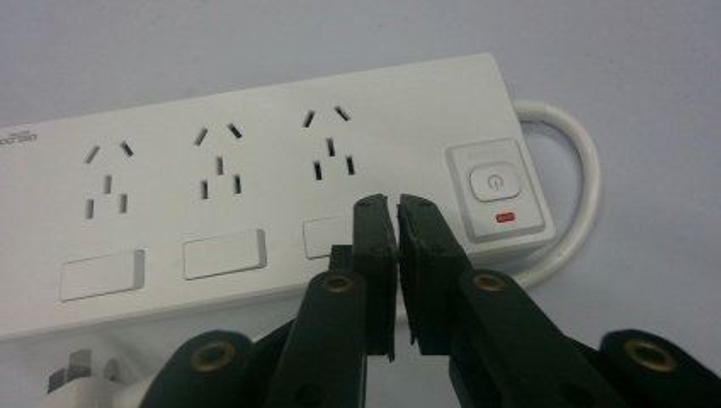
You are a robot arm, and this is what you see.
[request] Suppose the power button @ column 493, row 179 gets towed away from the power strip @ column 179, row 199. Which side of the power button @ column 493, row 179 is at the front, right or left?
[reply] right
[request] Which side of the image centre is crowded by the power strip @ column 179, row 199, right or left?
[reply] left
